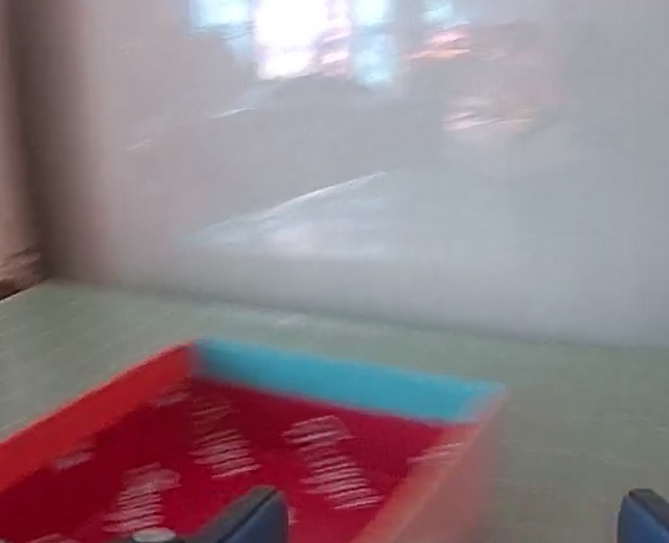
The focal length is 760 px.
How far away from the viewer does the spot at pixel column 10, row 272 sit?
29.4 in
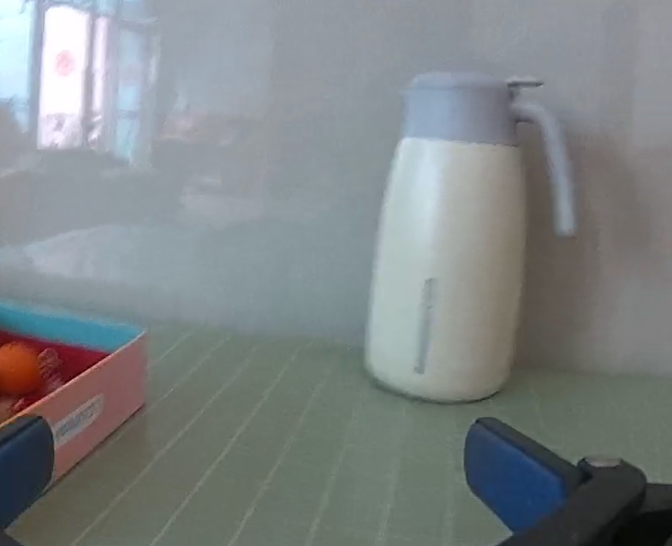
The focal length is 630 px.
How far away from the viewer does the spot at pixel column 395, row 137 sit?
24.1 in
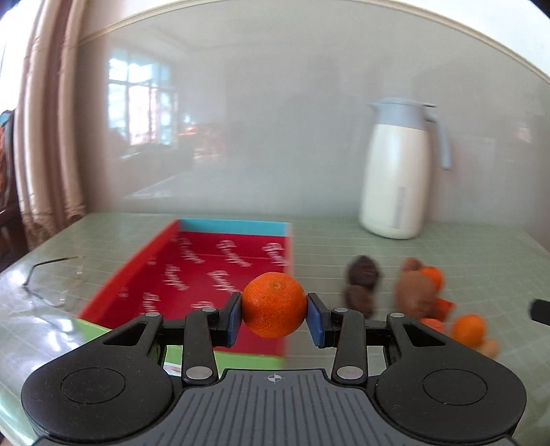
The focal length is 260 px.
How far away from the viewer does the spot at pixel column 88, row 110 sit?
19.8 in
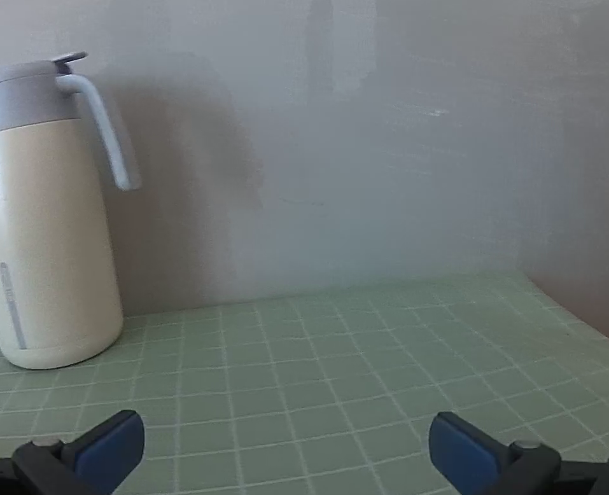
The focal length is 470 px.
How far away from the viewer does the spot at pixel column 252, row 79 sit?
18.4 in
